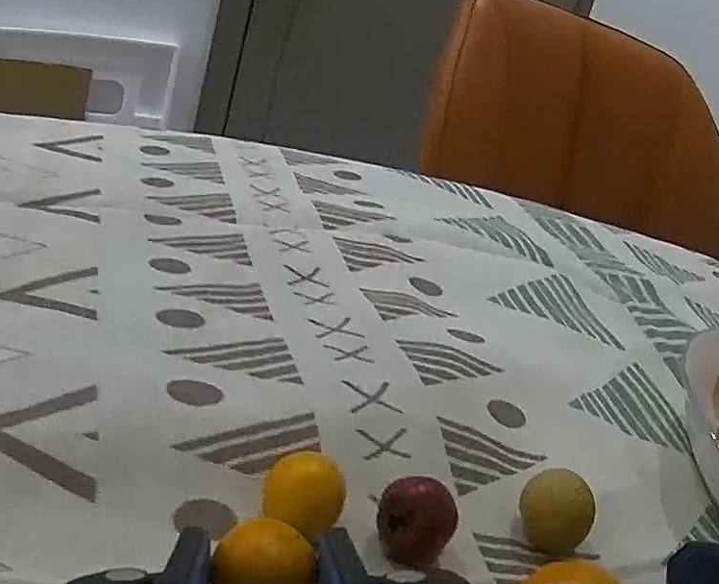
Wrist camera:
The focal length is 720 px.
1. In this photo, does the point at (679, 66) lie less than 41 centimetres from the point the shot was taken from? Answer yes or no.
No
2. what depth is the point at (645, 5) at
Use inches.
58.4 inches
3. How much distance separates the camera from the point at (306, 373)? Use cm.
25.6 centimetres
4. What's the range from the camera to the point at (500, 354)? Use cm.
31.2 centimetres
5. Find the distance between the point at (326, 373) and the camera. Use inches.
10.2 inches
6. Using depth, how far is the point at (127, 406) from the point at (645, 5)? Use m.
1.639 metres
